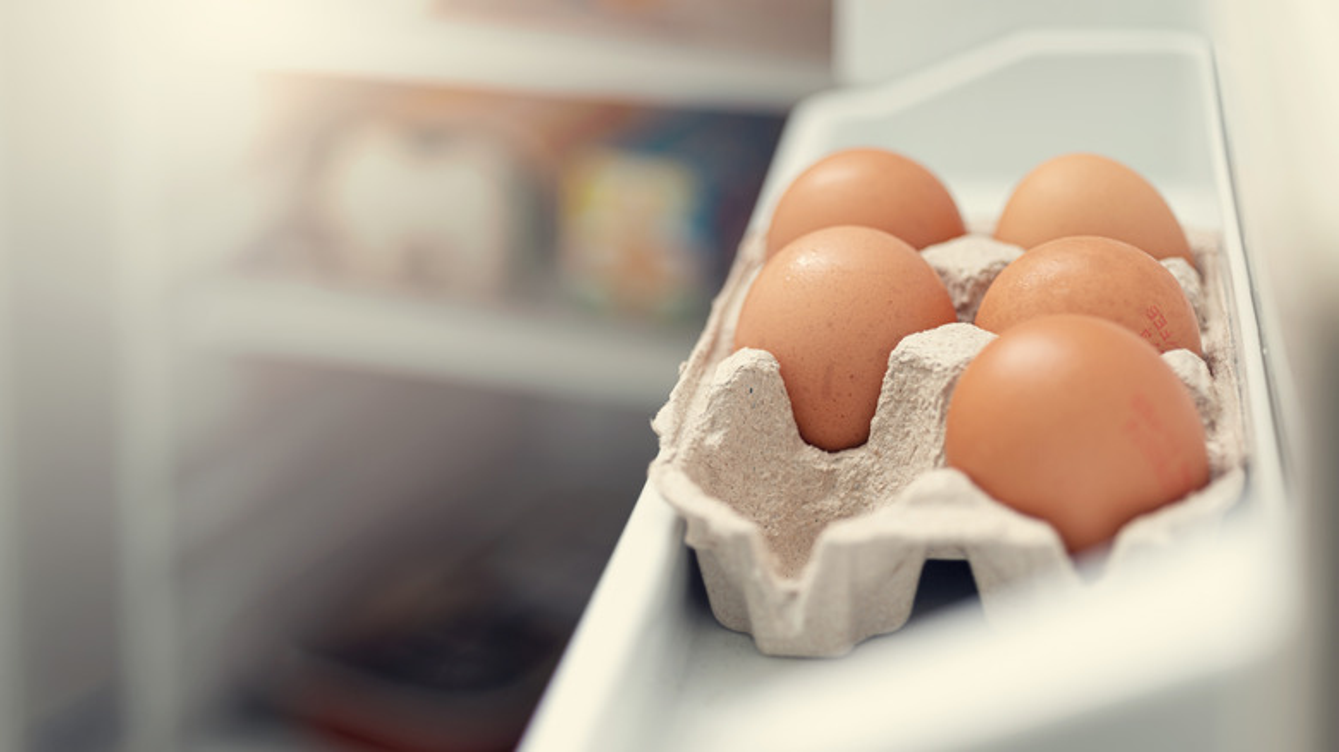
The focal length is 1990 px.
Operator: Camera-to-spot at x=1099, y=522 range? I need it in m. Digits only.
Robot: 0.338
Operator: which is deeper the spot at x=1250, y=600 or the egg carton seen at x=896, y=485
Robot: egg carton seen at x=896, y=485
Operator: How far off is the egg seen at x=1075, y=428 from whoever took this picture? I need it in m. Digits only.
Robot: 0.339
